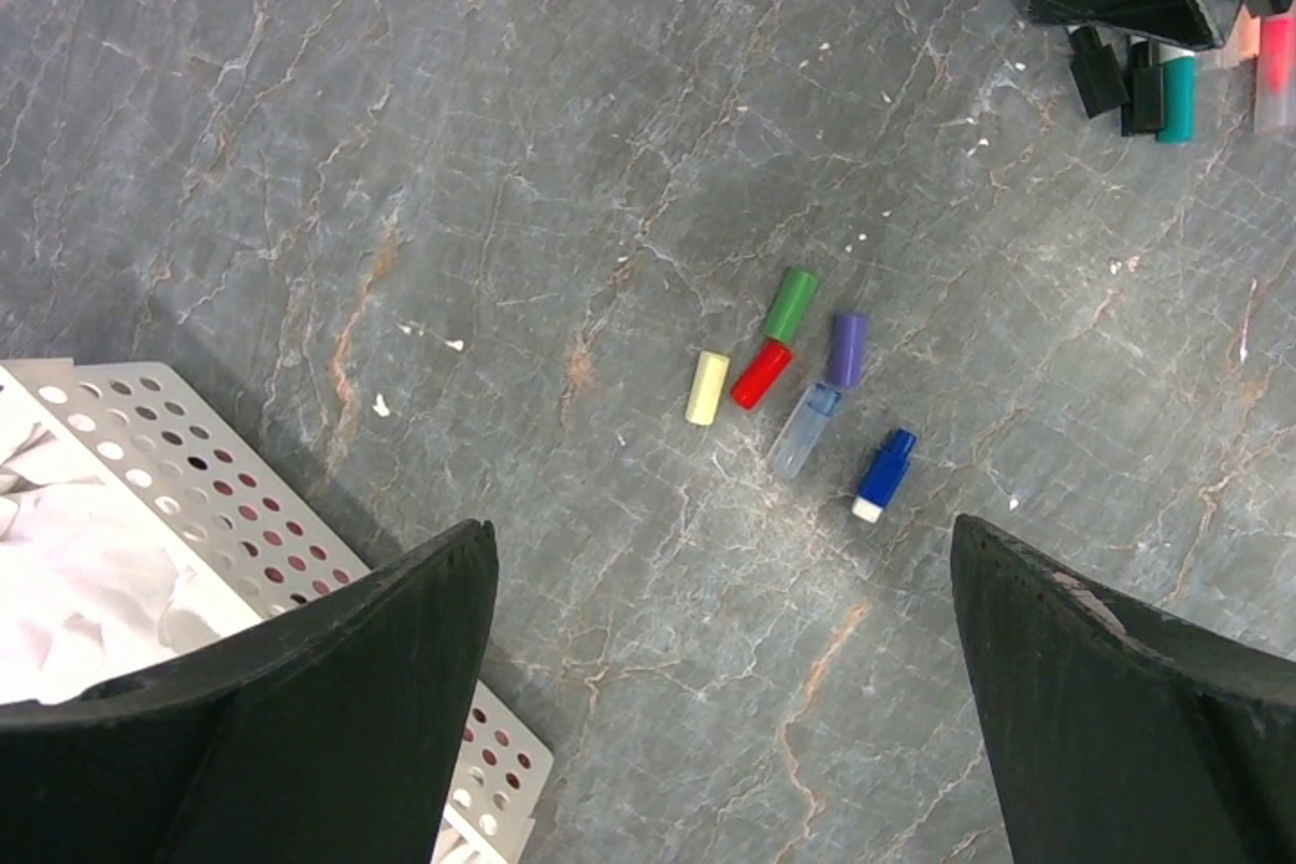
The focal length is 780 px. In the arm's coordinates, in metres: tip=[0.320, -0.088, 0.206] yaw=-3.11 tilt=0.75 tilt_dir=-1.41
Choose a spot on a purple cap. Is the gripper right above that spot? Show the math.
Purple cap: at (848, 351)
Spot straight below the gripper: (779, 412)
Gap right in the picture: about 0.029 m
Gap up in the picture: about 0.027 m
Picture right, in the arm's axes = (cos(yaw), sin(yaw)) = (cos(-3.11), sin(-3.11)) = (-1.000, -0.032)
Picture up, in the arm's axes = (-sin(yaw), cos(yaw)) = (0.032, -1.000)
Move = gap right * picture right + gap up * picture up = 0.029 * (-1.000, -0.032) + 0.027 * (0.032, -1.000) = (-0.028, -0.028) m
Target = tip + move = (0.320, -0.088) + (-0.028, -0.028) = (0.292, -0.116) m
Distance to move = sqrt((-0.028)^2 + (-0.028)^2) = 0.040 m
Lined up (within 0.02 m)? 0.040 >= 0.02, so no
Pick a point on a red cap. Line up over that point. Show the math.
Red cap: at (773, 359)
Spot straight below the gripper: (779, 412)
Gap right in the picture: about -0.002 m
Gap up in the picture: about 0.024 m
Picture right, in the arm's axes = (cos(yaw), sin(yaw)) = (cos(-3.11), sin(-3.11)) = (-1.000, -0.032)
Picture up, in the arm's axes = (-sin(yaw), cos(yaw)) = (0.032, -1.000)
Move = gap right * picture right + gap up * picture up = -0.002 * (-1.000, -0.032) + 0.024 * (0.032, -1.000) = (0.003, -0.024) m
Target = tip + move = (0.320, -0.088) + (0.003, -0.024) = (0.323, -0.112) m
Distance to move = sqrt(0.003^2 + (-0.024)^2) = 0.024 m
Already lined up (within 0.02 m)? 0.024 >= 0.02, so no
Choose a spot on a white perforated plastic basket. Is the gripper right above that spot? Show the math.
White perforated plastic basket: at (233, 521)
Spot straight below the gripper: (779, 412)
Gap right in the picture: about -0.222 m
Gap up in the picture: about -0.039 m
Picture right, in the arm's axes = (cos(yaw), sin(yaw)) = (cos(-3.11), sin(-3.11)) = (-1.000, -0.032)
Picture up, in the arm's axes = (-sin(yaw), cos(yaw)) = (0.032, -1.000)
Move = gap right * picture right + gap up * picture up = -0.222 * (-1.000, -0.032) + (-0.039) * (0.032, -1.000) = (0.221, 0.046) m
Target = tip + move = (0.320, -0.088) + (0.221, 0.046) = (0.541, -0.042) m
Distance to move = sqrt(0.221^2 + 0.046^2) = 0.226 m
Lined up (within 0.02 m)? 0.226 >= 0.02, so no
